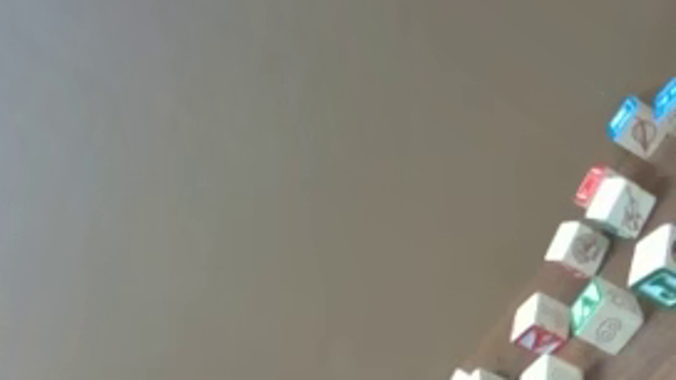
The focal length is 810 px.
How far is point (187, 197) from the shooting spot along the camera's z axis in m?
0.692

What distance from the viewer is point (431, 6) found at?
58.2 centimetres

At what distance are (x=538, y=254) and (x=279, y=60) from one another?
0.849 feet

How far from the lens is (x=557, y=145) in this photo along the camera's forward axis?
24.14 inches

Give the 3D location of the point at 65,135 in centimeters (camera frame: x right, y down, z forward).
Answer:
(-21.4, -4.1, 68.1)

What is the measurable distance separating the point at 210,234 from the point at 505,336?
26.5 cm

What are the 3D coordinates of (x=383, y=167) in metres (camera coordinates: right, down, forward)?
(0.038, -0.017, 0.648)

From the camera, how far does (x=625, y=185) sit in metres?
0.510

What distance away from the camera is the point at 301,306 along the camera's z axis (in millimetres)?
727

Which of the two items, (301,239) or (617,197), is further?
(301,239)

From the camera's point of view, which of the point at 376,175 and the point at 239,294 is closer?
the point at 376,175

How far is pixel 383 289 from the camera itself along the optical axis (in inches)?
27.70

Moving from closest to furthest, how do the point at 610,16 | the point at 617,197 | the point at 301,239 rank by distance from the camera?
the point at 617,197 < the point at 610,16 < the point at 301,239

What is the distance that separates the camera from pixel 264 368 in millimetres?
768

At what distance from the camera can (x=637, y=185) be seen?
22.03 inches

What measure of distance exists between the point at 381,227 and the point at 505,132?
0.433 feet

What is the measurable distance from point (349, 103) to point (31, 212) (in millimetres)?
299

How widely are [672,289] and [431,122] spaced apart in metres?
0.254

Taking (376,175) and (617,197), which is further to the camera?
(376,175)

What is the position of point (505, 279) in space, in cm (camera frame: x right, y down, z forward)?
(14.4, 7.6, 67.6)

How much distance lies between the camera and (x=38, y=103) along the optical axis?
672 mm

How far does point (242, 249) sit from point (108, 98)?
0.161 meters

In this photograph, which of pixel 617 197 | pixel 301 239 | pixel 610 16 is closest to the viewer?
pixel 617 197
